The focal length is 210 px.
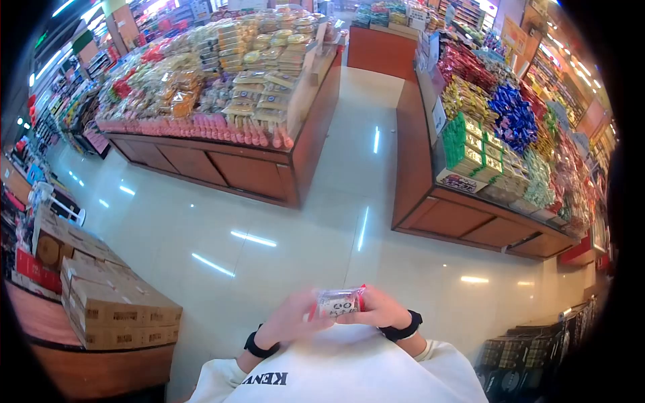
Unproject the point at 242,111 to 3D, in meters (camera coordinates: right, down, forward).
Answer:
(-0.297, -0.386, 0.835)

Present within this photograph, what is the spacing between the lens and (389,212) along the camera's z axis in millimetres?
1664

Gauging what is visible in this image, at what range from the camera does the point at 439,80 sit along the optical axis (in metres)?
0.955

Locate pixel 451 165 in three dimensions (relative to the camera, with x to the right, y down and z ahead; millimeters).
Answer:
(655, -144, 775)

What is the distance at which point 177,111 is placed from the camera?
36.31 inches

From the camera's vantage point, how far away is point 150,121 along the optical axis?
1.031m

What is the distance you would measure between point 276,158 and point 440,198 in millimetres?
945

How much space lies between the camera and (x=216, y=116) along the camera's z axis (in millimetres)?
893

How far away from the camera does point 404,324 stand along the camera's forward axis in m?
0.266

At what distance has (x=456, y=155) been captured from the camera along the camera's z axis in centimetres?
74.9

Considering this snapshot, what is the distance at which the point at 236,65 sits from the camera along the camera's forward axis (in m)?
0.855

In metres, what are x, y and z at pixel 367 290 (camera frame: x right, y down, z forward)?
(0.091, 0.143, 0.284)

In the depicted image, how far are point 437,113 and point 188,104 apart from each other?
1.403 meters

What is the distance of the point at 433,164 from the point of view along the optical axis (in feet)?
3.111

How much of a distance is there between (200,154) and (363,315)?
1515 millimetres
